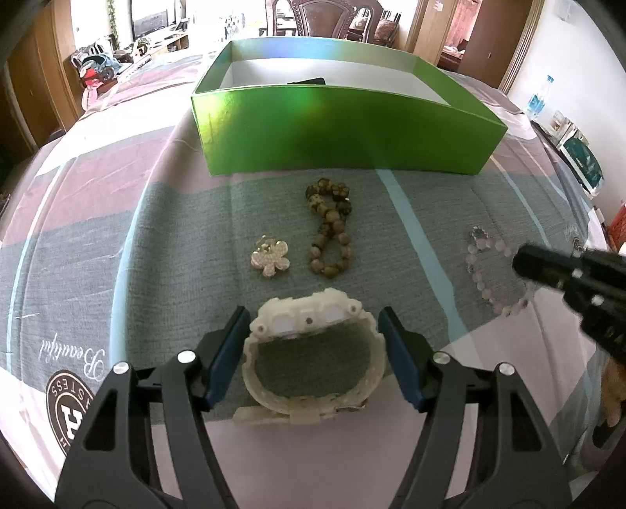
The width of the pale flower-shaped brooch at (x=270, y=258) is 2.1 cm.
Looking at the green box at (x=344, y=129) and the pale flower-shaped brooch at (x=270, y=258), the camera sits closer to the pale flower-shaped brooch.
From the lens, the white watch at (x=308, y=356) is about 11.8 cm away.
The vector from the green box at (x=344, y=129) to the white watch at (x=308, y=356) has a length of 15.0 cm.
